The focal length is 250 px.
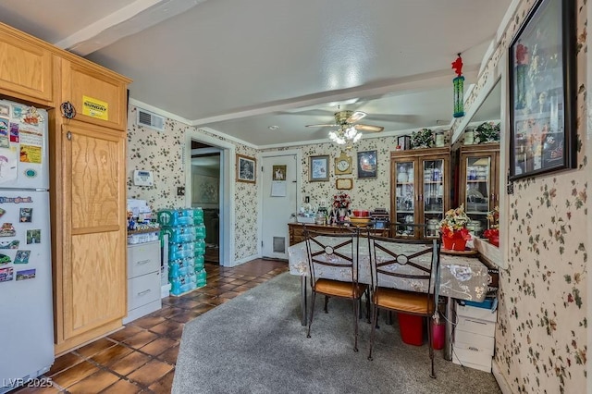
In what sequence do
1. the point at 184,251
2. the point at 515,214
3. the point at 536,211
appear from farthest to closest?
the point at 184,251 > the point at 515,214 > the point at 536,211

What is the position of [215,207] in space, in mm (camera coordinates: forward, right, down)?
(5891, -1876, 249)

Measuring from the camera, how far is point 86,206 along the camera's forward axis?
2.04 meters

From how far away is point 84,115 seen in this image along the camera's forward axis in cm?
202

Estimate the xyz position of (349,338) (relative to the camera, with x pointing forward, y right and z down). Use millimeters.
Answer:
(2209, 468, 1240)

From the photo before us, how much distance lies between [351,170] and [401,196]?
1.11 meters

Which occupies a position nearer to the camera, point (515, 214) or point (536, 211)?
point (536, 211)

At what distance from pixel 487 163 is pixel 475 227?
547 millimetres

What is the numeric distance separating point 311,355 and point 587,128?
2.03 m

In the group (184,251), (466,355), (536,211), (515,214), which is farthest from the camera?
(184,251)

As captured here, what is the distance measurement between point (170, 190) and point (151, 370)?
228 centimetres

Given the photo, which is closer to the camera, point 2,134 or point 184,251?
point 2,134

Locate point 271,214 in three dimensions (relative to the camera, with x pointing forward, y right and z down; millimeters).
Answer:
(5305, -518, 361)

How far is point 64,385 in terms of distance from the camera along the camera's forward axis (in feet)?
5.38

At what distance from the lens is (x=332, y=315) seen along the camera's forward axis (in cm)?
265

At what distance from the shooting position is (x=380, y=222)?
3.62m

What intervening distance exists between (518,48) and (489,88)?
54cm

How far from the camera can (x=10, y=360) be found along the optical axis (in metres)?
1.57

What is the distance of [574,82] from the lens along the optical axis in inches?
36.4

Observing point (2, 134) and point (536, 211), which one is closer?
point (536, 211)

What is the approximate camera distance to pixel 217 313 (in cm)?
268

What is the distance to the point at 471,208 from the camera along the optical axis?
2320 millimetres

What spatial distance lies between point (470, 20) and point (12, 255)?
10.9 feet
